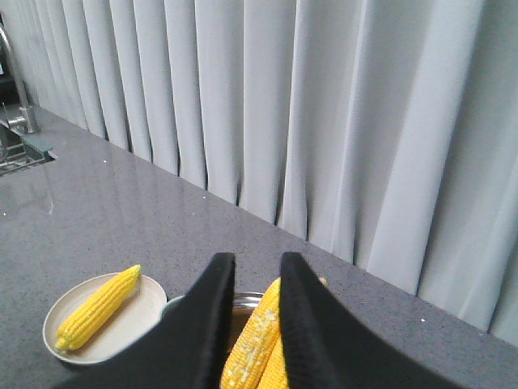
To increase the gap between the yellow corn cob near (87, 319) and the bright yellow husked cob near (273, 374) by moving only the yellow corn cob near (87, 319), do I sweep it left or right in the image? left
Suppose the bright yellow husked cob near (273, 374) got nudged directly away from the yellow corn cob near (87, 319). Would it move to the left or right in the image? right
